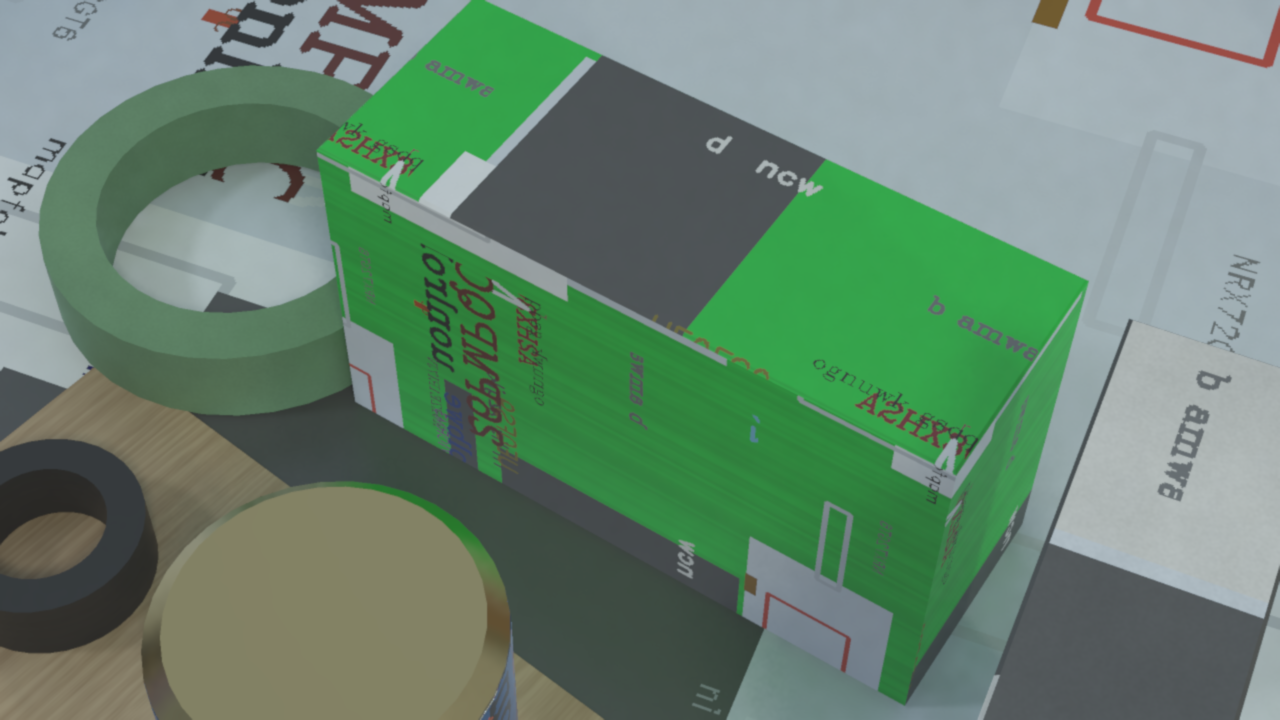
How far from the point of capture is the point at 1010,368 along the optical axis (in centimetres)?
44.9

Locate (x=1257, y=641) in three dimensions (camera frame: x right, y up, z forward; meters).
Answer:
(0.095, -0.043, 0.328)

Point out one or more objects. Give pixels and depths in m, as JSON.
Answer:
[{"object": "box", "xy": [696, 338], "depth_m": 0.453}]

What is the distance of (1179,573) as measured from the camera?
0.336 meters

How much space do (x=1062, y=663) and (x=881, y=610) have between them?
6.30 inches

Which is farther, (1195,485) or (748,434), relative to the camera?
(748,434)

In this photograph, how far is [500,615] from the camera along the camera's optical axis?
38.3 centimetres

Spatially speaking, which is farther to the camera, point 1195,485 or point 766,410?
point 766,410

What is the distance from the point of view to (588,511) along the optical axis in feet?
1.743

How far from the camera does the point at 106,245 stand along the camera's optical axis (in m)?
0.582

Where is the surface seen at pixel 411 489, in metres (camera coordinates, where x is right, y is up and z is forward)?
(-0.059, -0.033, 0.546)

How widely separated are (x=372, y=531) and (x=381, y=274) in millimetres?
130

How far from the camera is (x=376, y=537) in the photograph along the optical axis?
39.0 centimetres

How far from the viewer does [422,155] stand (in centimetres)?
48.5

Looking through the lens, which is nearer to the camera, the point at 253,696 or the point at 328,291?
the point at 253,696

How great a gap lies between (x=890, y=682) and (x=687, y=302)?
111 mm

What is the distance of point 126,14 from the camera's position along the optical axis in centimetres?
65.4

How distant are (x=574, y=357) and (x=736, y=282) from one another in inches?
1.78
